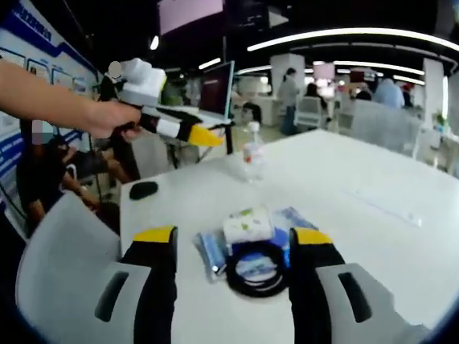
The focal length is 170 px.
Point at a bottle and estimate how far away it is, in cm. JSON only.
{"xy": [253, 149], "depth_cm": 46.7}
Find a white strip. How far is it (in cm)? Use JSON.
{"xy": [343, 30], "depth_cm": 241.4}
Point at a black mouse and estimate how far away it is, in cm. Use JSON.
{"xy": [141, 190], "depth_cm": 45.8}
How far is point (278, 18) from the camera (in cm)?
239.2
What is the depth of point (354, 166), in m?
0.534
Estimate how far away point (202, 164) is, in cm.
66.0
